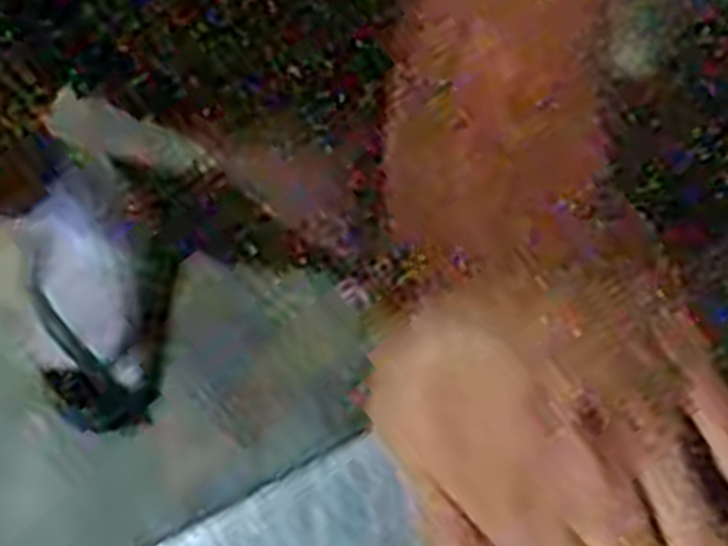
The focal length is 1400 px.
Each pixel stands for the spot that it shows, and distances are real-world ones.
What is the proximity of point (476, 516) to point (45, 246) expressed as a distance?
131 millimetres

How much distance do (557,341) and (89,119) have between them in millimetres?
131

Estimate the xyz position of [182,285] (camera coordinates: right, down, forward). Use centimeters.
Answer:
(-4.7, 0.3, 36.9)

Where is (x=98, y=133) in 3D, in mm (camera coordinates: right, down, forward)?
(-67, -35, 362)

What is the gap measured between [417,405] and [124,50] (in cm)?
11.7

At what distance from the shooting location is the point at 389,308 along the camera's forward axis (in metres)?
0.37

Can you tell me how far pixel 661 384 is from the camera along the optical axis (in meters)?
0.36

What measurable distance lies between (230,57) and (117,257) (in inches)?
2.31

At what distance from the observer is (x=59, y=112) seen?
360 millimetres

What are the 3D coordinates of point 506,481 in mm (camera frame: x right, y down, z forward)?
(37, 54, 364)

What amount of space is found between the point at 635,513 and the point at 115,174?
160 mm

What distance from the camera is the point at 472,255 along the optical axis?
36.1cm

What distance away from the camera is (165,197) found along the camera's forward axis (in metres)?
0.37

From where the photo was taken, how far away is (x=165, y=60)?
360 mm

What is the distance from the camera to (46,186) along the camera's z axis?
14.31 inches

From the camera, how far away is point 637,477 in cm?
36.0

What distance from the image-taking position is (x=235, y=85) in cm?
36.0

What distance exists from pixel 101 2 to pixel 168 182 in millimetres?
47
